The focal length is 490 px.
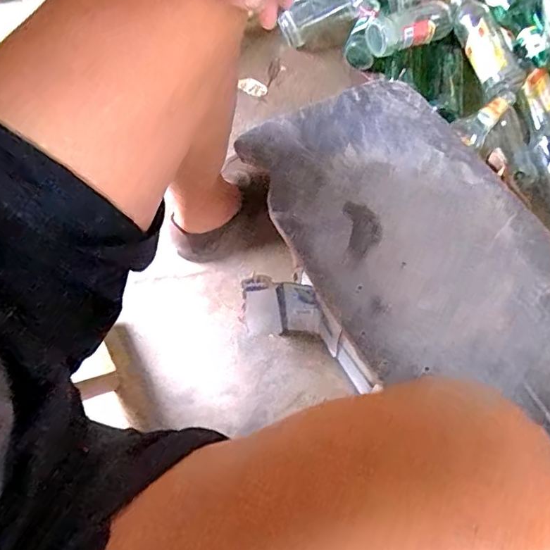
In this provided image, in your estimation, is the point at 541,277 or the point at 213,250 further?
the point at 213,250

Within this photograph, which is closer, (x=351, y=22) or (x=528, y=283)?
(x=528, y=283)

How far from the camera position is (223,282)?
31.65 inches

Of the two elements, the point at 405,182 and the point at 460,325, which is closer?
the point at 460,325

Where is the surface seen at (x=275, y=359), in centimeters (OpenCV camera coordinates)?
(0.1, 12.5, 76.3)

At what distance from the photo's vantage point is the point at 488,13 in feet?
2.782

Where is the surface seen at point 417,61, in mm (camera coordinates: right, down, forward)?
(285, -427, 937)

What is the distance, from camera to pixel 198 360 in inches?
30.46

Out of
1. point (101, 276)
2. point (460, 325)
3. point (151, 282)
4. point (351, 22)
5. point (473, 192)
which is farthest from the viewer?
point (351, 22)

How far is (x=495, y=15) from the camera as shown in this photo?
844 millimetres

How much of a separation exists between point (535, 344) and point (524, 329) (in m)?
0.020

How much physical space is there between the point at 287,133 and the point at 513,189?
1.042 ft

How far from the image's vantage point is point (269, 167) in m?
0.660

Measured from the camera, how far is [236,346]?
777mm

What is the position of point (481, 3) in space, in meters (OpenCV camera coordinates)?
(0.383, -0.505, 0.853)

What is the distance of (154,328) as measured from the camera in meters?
0.791

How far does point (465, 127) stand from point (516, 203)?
26.6 centimetres

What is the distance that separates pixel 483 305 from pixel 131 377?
0.497 metres

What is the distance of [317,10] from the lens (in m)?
1.009

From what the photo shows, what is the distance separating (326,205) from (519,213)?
25.1cm

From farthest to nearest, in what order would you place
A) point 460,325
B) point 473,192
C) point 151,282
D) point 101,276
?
point 151,282 > point 473,192 > point 460,325 > point 101,276

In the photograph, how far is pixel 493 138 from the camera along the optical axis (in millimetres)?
875

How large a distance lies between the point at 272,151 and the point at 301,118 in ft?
0.265
